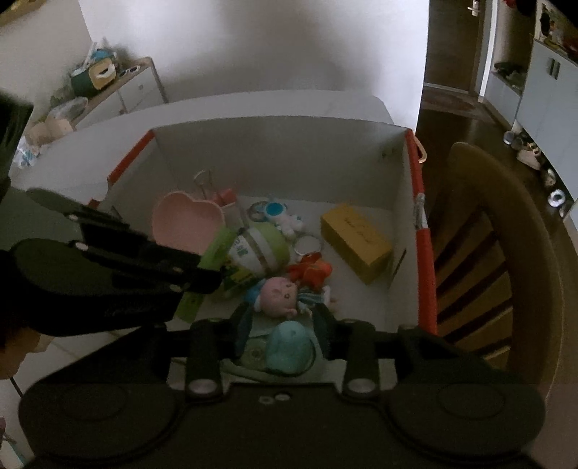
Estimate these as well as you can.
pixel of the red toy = x=311, y=271
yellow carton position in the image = x=356, y=242
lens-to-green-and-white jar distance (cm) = 20.7
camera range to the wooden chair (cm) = 30.6
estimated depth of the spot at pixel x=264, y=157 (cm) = 26.4
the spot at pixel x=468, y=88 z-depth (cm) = 191.8
